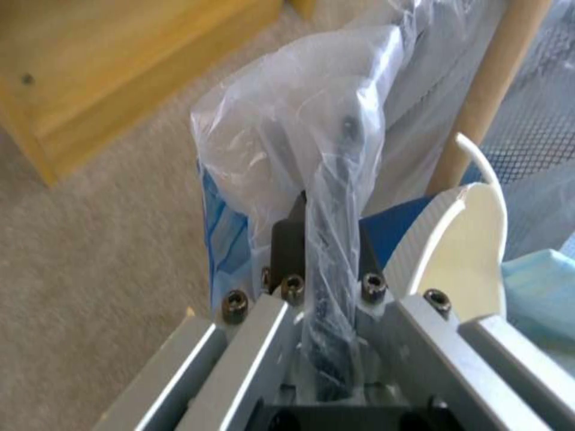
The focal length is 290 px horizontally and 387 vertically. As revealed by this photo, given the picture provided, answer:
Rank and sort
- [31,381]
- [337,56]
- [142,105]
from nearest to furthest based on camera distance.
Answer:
[337,56], [31,381], [142,105]

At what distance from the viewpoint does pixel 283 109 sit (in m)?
0.13

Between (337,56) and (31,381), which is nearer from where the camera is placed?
(337,56)

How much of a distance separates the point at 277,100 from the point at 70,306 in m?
0.43

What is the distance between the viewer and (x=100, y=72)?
0.45 metres

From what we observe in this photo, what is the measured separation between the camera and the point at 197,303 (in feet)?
1.52

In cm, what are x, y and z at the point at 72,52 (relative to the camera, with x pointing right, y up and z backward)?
(-32.9, 19.0, -44.3)

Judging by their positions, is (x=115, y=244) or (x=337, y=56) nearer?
(x=337, y=56)

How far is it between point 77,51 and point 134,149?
13.4 cm

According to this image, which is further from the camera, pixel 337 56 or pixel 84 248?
pixel 84 248

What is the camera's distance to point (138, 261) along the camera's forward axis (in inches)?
18.02

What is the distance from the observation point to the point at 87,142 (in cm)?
46.1

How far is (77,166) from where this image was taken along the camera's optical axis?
47.2 cm

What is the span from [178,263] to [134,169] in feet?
0.49

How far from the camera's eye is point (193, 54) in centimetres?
55.5

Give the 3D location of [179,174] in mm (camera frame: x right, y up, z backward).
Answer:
(-192, 58, -527)

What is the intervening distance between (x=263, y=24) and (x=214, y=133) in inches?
24.72

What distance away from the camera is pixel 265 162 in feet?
0.46

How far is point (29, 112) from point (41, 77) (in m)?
0.05

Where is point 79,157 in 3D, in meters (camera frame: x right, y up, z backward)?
(-0.333, 0.072, -0.467)

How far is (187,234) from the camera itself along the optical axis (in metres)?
0.50

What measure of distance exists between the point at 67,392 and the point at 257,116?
0.42m

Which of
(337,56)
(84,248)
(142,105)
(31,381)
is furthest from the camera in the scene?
(142,105)
